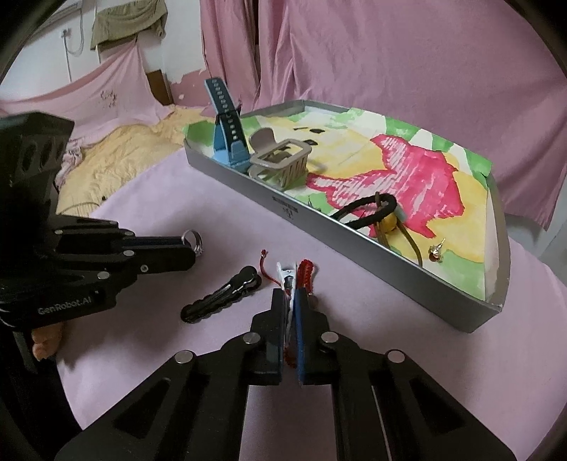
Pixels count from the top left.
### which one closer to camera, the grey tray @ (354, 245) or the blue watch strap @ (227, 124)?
The grey tray.

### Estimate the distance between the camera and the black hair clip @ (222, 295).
Around 12.9 centimeters.

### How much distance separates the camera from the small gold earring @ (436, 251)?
Around 13.6 centimeters.

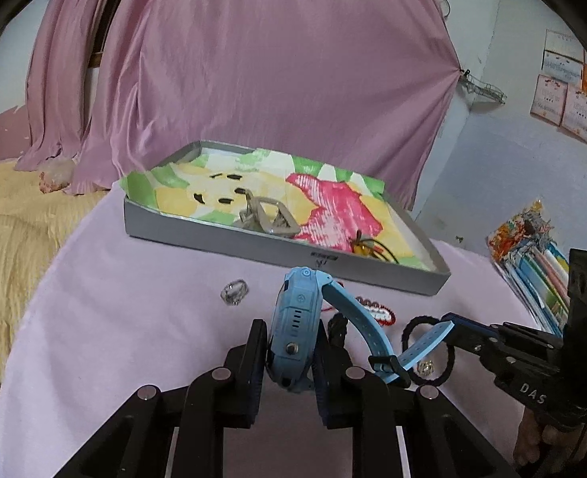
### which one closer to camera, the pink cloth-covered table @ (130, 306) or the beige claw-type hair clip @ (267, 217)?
The pink cloth-covered table.

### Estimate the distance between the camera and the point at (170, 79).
Around 68.6 centimeters.

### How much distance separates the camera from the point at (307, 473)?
Around 8.7 centimeters.

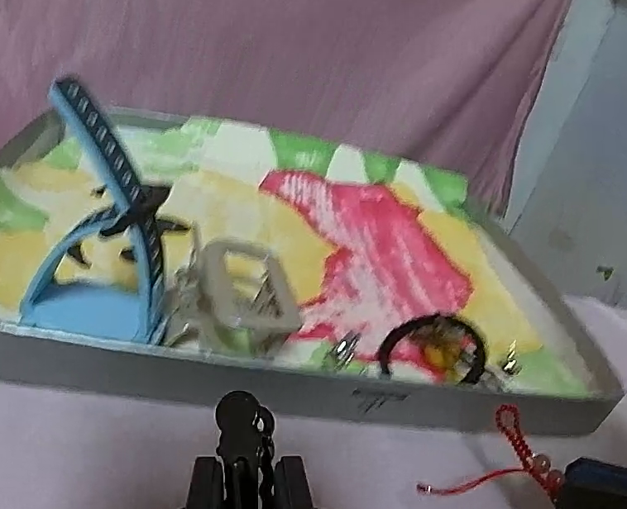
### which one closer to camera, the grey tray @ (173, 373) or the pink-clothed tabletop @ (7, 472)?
The pink-clothed tabletop.

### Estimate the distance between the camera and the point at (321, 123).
Around 104.6 centimeters.

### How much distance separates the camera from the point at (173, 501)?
Around 14.7 centimeters.

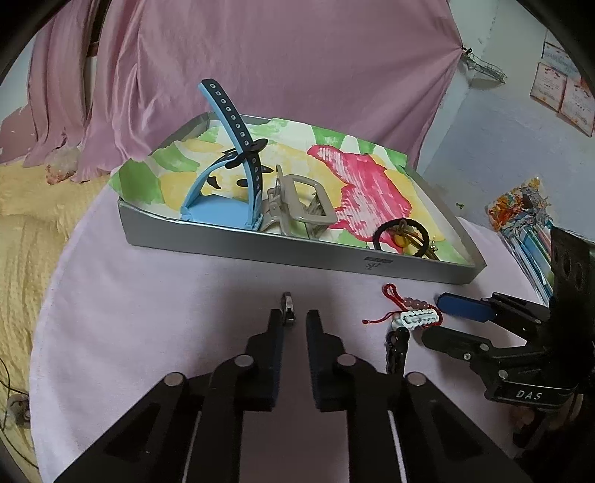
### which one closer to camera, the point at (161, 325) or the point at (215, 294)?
The point at (161, 325).

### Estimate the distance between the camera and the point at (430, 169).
Around 119.5 centimeters.

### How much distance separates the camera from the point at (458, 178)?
Around 100.3 centimeters.

